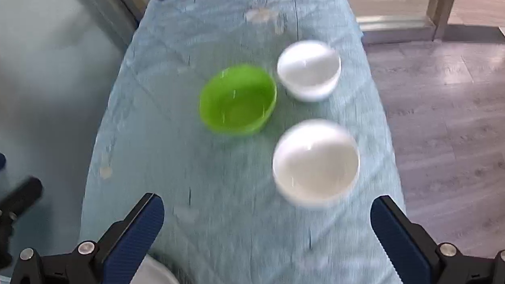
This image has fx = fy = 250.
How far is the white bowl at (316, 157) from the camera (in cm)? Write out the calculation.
Real span ≈ 11.6 cm
Edge pixels: (314, 119), (317, 206)
Span in the image = √((317 - 314)² + (206 - 119)²) = 87 px
Distance = focal length × real span / span in the image = 250 × 11.6 / 87 = 33.3 cm
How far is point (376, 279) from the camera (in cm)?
24.9
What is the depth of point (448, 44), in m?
0.971
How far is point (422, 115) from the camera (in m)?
0.843
